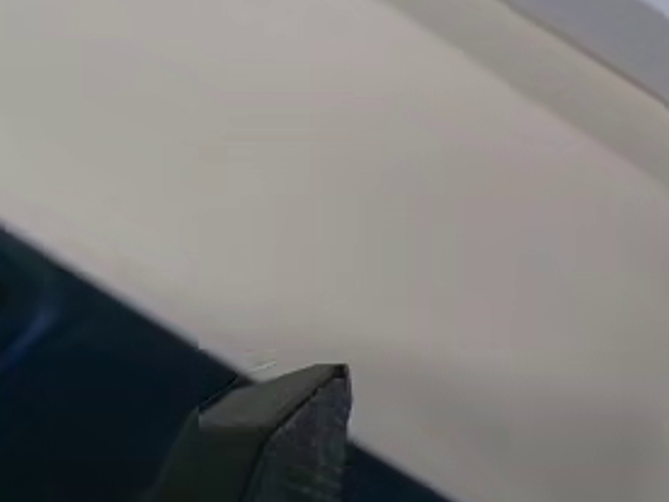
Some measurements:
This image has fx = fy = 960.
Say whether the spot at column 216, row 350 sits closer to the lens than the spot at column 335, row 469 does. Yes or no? no
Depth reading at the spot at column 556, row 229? roughly 17.7 centimetres
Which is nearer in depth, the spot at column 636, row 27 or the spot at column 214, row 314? the spot at column 214, row 314
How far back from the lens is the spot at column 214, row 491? roughly 7.3 centimetres
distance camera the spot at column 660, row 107 roughly 19.8 centimetres
